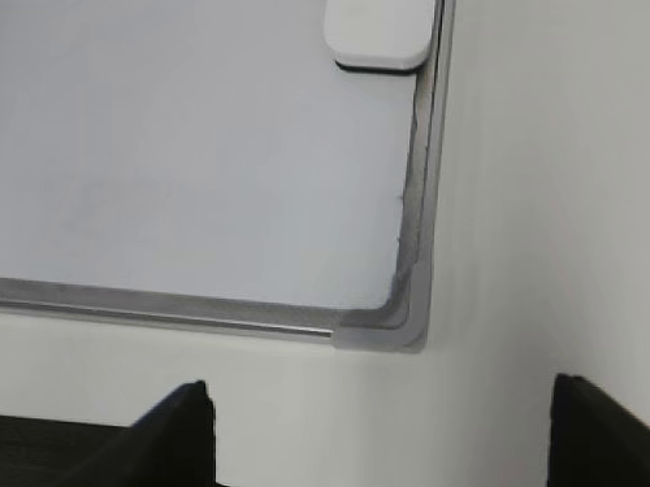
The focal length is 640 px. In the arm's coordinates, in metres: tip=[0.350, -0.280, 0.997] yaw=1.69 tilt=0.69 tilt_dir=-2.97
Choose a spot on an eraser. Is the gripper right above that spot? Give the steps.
Eraser: pixel (378, 33)
Where the gripper would land: (391, 445)
Gap right in the image ≈ -0.002 m
Gap up in the image ≈ 0.240 m
Image right, in the arm's axes = (cos(yaw), sin(yaw)) = (cos(1.69), sin(1.69)) = (-0.119, 0.993)
Image up, in the arm's axes = (-sin(yaw), cos(yaw)) = (-0.993, -0.119)
Move = gap right × image right + gap up × image up = -0.002 × (-0.119, 0.993) + 0.240 × (-0.993, -0.119) = (-0.238, -0.031) m
Target = tip + move = (0.350, -0.280) + (-0.238, -0.031) = (0.112, -0.311) m
Length of the move = √((-0.238)² + (-0.031)²) = 0.240 m
Lined up (within 0.02 m)? 0.240 ≥ 0.02, so no
